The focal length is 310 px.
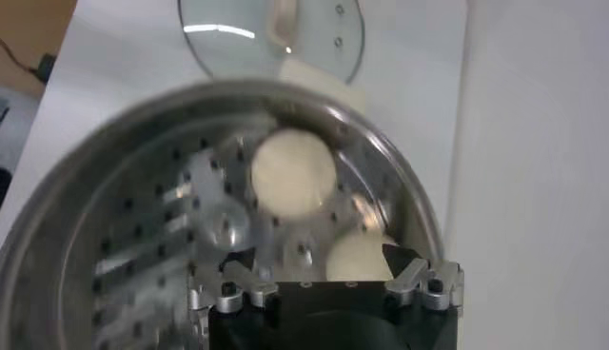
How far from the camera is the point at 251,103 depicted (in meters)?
0.249

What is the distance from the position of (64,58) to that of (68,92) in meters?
0.046

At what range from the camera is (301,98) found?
237 mm

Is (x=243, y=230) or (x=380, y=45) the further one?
(x=380, y=45)

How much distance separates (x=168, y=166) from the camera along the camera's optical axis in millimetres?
268

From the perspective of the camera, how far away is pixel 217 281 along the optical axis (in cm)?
16.3

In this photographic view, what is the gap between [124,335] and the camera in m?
0.241

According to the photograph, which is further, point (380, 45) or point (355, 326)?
point (380, 45)

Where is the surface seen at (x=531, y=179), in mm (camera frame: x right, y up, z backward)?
(383, 3, -530)

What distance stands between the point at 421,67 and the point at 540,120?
0.723 ft

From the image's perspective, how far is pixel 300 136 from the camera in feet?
0.903

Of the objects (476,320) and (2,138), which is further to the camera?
(2,138)

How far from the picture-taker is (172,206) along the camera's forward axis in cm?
26.5

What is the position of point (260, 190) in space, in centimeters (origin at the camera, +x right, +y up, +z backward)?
(-4.0, -0.8, -27.1)

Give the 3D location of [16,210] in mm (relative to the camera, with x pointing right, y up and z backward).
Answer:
(-329, -34, -352)

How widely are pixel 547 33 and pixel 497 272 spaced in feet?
1.373

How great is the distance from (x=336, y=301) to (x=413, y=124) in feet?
1.418

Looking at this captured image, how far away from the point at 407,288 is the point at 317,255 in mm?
151

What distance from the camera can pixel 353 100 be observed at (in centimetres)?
26.2

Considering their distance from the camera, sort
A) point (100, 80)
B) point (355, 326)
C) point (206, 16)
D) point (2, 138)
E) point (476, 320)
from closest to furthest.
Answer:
1. point (355, 326)
2. point (100, 80)
3. point (206, 16)
4. point (476, 320)
5. point (2, 138)

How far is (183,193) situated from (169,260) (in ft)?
0.184

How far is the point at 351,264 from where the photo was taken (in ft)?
0.893

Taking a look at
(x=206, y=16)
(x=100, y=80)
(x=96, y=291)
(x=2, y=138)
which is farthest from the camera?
(x=2, y=138)
